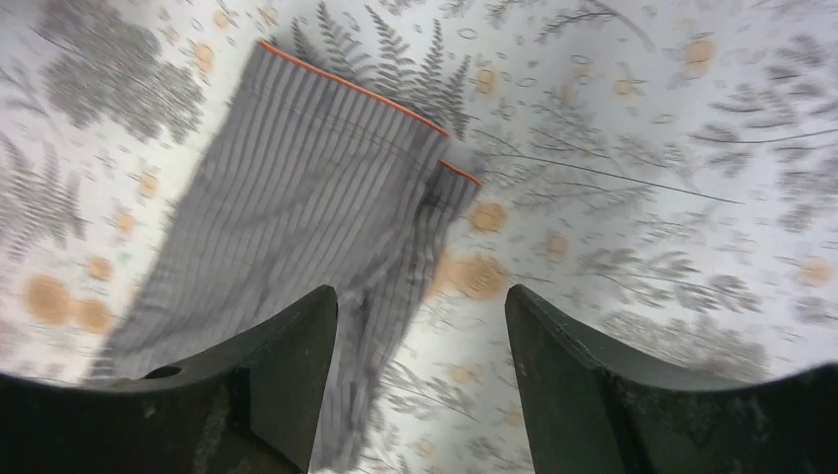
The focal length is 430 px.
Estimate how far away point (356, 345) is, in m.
0.293
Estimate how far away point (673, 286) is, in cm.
25.6
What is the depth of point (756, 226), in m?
0.244
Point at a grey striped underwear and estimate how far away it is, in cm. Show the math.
Position in the image: (324, 199)
Edges: (176, 212), (407, 319)
Apparent span = sqrt((407 - 176)^2 + (319 - 212)^2) = 255 px
Physical span: about 17.8 cm
Depth = focal length * physical span / apparent span = 430 * 17.8 / 255 = 30.0 cm
